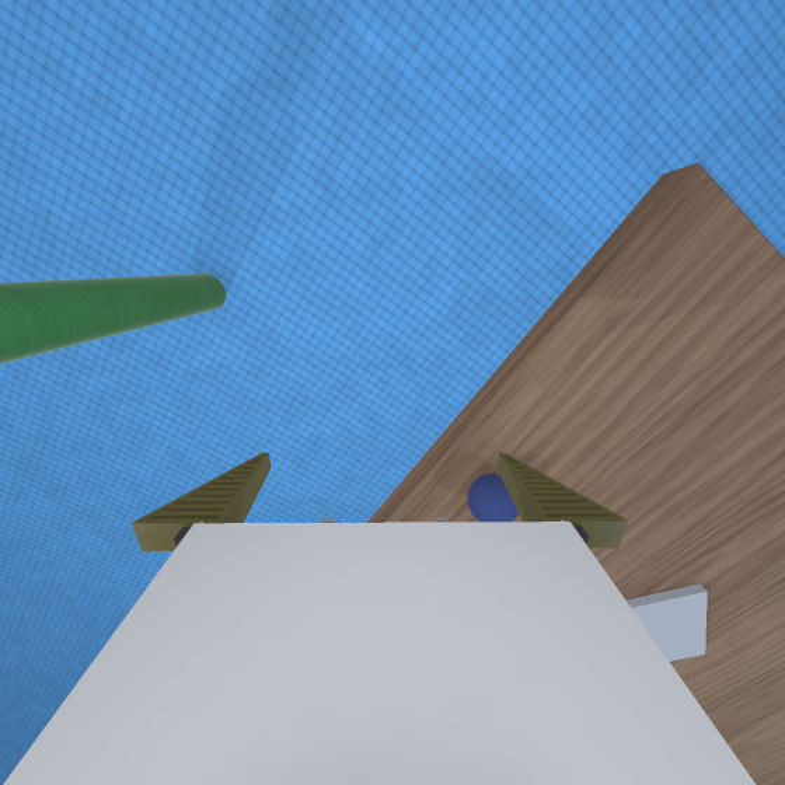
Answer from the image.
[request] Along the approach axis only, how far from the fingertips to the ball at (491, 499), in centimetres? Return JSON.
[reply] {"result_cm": 5.3}
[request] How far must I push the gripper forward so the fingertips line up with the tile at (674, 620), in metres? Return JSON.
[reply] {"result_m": 0.074}
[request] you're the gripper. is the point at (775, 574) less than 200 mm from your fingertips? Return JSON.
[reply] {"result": false}
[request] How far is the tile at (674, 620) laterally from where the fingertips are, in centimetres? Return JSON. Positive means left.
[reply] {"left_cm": -27.9}
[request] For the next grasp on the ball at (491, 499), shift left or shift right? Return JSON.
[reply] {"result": "right"}
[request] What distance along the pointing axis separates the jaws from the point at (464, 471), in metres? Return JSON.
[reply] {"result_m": 0.086}
